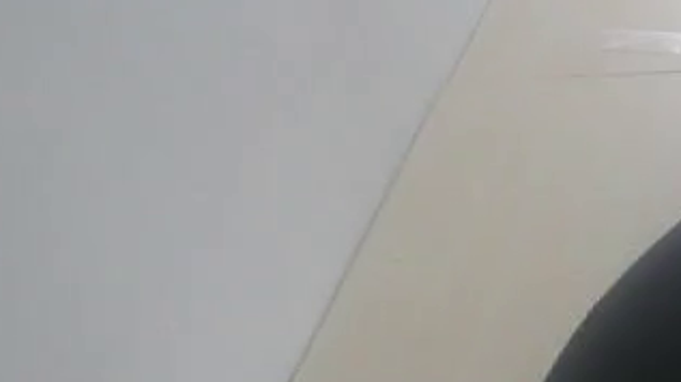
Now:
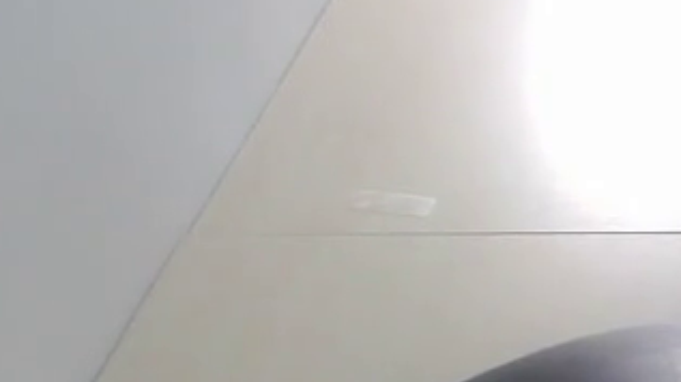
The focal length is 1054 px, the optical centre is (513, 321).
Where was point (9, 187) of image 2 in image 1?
[297, 37]
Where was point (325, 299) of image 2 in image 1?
[581, 140]
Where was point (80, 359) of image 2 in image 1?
[361, 202]
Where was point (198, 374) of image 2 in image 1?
[465, 215]
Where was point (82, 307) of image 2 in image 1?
[361, 153]
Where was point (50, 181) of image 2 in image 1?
[330, 30]
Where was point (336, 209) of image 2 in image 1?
[588, 51]
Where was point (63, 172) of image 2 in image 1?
[340, 22]
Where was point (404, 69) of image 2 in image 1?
out of view
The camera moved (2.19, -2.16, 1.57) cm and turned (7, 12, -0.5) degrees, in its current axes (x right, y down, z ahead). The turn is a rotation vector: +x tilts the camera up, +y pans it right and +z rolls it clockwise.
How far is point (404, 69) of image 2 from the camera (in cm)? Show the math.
In image 1: out of view, so can't triangulate
Depth ≈ 98.6 cm
